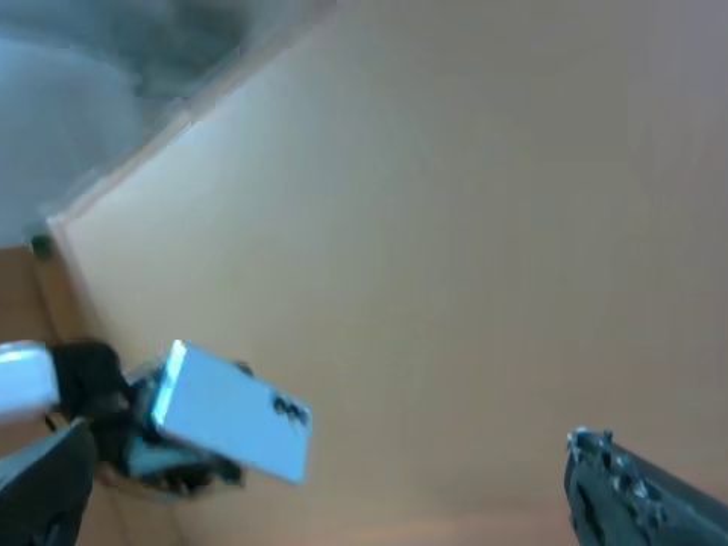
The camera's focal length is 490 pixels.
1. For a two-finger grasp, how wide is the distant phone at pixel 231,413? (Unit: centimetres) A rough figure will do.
About 7 cm, judging by the image.
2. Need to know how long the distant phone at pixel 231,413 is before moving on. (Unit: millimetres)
That's around 140 mm.
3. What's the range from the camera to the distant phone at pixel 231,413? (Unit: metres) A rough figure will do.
About 0.40 m.
